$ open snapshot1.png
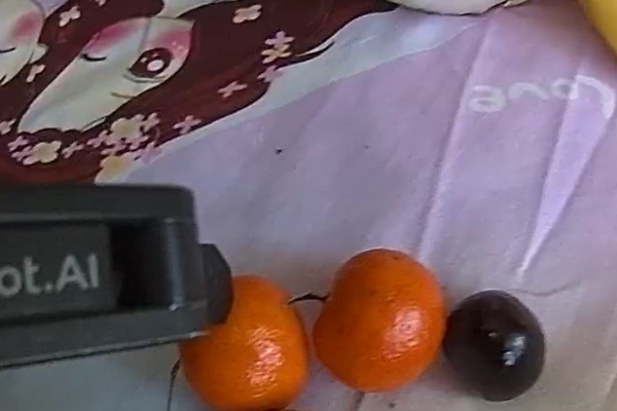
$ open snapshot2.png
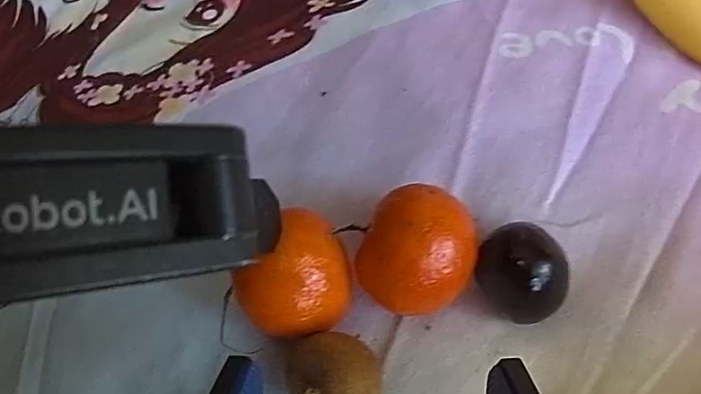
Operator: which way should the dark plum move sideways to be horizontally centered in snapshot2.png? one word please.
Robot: left
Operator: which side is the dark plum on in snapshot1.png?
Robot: right
